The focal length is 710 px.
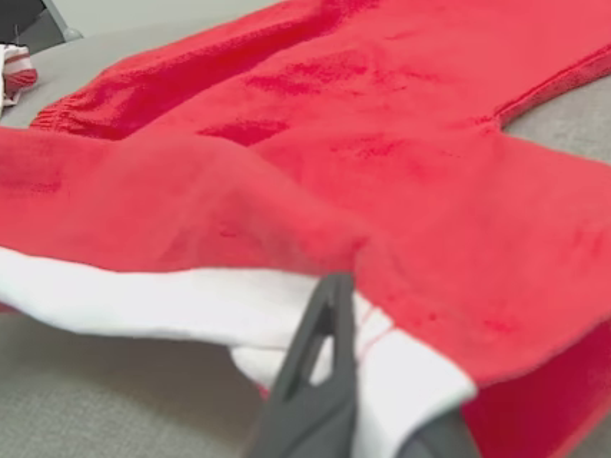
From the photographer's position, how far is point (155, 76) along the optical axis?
0.361m

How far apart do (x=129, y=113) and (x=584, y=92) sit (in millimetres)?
218

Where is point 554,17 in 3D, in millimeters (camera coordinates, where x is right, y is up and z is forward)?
(109, 93, 301)

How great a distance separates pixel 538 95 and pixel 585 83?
2.1 cm

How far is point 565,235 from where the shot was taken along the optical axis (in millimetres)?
178

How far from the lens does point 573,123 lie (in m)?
0.247

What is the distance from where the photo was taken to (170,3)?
3.267 feet

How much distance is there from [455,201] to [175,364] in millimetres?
107

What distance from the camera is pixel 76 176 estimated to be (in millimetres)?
212

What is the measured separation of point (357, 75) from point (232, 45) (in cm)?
8.3

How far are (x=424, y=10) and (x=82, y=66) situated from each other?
300mm

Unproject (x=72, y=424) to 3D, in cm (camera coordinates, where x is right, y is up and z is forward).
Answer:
(-7.7, -6.4, 23.5)

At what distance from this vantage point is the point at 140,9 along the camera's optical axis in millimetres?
1038

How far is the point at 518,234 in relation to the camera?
0.183 metres

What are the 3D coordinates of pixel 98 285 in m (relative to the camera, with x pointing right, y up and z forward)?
(-0.053, -0.014, 0.182)

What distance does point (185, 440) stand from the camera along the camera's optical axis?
209 millimetres

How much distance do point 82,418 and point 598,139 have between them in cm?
19.9

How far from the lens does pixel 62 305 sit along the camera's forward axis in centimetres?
18.4
